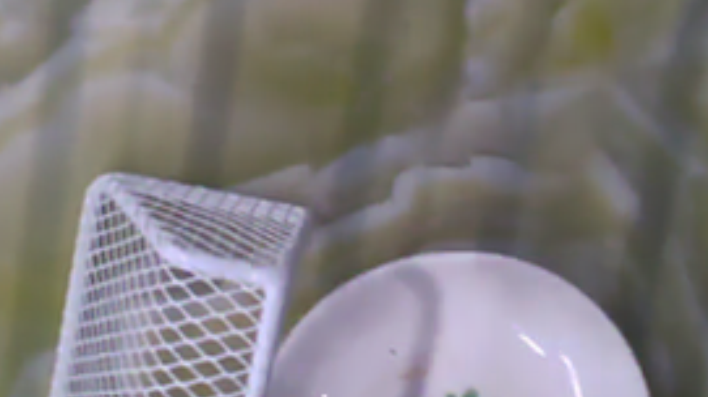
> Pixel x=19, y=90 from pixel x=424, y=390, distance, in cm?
Roughly 13.3 centimeters.
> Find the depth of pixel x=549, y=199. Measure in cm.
Approximately 30.9 centimeters.
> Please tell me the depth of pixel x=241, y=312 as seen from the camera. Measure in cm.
Around 31.5 centimeters.
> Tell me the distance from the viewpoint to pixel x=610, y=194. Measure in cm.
About 30.7 centimeters.
